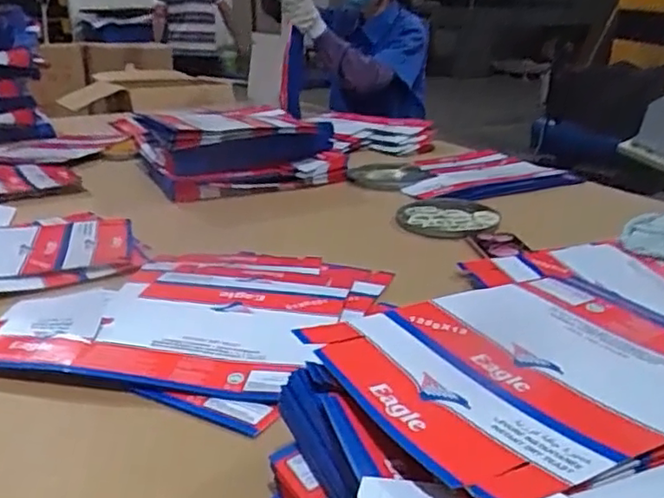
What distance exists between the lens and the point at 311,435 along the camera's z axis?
45.9cm

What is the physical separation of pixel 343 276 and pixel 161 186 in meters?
0.51

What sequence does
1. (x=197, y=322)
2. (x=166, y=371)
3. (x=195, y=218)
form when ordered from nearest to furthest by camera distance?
1. (x=166, y=371)
2. (x=197, y=322)
3. (x=195, y=218)

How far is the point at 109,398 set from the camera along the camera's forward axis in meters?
0.59

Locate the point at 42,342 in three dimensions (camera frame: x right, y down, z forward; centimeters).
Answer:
(-29.1, 9.4, 64.8)

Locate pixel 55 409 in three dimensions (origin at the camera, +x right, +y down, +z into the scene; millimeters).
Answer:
(-253, 147, 587)

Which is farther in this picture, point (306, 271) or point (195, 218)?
point (195, 218)

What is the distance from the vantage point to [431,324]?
538 millimetres

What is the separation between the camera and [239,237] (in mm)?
1028

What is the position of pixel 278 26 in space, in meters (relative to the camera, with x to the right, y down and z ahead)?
(-0.154, -0.643, 1.860)

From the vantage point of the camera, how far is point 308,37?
1.75 metres

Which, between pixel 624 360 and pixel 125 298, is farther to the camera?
pixel 125 298

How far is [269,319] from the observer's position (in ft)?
2.28

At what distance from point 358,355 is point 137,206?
2.469ft

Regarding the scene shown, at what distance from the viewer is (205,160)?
4.037ft

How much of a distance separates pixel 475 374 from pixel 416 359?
0.144 feet

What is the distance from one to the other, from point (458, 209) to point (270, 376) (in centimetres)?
57.0

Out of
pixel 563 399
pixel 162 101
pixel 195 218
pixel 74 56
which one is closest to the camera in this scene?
pixel 563 399

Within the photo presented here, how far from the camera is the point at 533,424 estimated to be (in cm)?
41.1

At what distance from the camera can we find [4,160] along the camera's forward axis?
1.36 m

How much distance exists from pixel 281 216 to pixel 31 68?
79.5cm

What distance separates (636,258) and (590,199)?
29.2 centimetres

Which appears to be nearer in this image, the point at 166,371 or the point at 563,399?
the point at 563,399
